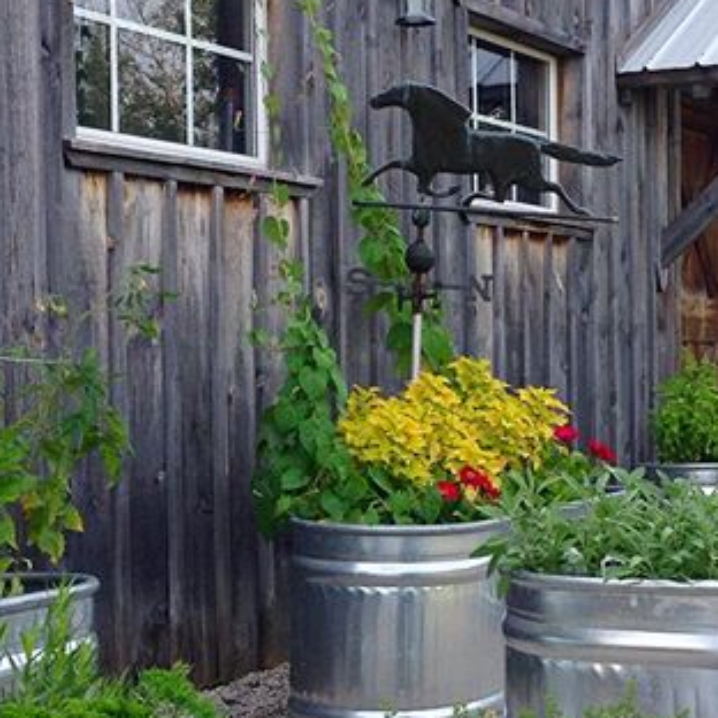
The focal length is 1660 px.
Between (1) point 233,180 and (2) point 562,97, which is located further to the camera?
(2) point 562,97

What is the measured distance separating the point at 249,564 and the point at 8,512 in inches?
47.1

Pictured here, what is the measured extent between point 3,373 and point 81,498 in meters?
0.46

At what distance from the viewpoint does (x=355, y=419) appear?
4971 millimetres

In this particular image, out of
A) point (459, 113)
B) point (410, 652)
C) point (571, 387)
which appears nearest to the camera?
point (410, 652)

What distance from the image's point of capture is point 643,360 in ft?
26.3

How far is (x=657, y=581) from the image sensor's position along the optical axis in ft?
10.7

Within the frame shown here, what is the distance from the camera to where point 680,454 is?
24.2 ft

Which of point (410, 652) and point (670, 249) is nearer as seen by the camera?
point (410, 652)

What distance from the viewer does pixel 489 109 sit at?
713 centimetres

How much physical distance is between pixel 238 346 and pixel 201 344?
0.61 feet

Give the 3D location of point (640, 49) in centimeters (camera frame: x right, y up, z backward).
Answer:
(138, 151, -805)

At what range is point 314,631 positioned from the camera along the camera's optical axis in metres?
4.67

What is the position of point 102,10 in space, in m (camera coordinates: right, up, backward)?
(-0.76, 1.04, -5.01)

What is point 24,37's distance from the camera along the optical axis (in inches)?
178

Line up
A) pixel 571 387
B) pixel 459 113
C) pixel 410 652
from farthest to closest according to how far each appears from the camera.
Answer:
pixel 571 387 > pixel 459 113 > pixel 410 652

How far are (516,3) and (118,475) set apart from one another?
11.0 ft

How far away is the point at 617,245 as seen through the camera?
25.7 ft

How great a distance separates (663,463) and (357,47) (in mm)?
2489

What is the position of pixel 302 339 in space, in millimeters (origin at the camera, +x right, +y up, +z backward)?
(-170, 59, -5068)

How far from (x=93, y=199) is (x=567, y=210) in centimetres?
315

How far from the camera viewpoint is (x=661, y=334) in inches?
323

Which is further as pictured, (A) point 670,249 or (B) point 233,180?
(A) point 670,249
